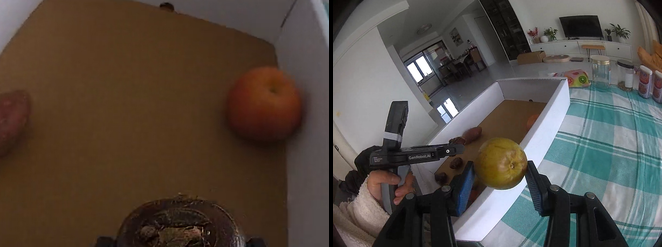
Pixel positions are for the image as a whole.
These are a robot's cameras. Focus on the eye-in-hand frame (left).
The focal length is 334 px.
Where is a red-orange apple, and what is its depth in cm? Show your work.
Location: (264, 103)
Opposite edges: (236, 79), (292, 135)
Span in pixels = √((292 - 236)² + (135 - 79)²) = 79 px
True span ≈ 6.5 cm
Distance from the camera = focal length · true span / span in pixels = 334 · 6.5 / 79 = 27.5 cm
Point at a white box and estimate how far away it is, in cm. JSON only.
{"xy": [322, 126], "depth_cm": 23.6}
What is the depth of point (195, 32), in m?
0.355
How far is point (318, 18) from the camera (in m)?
0.272
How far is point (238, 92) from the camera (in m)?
0.265
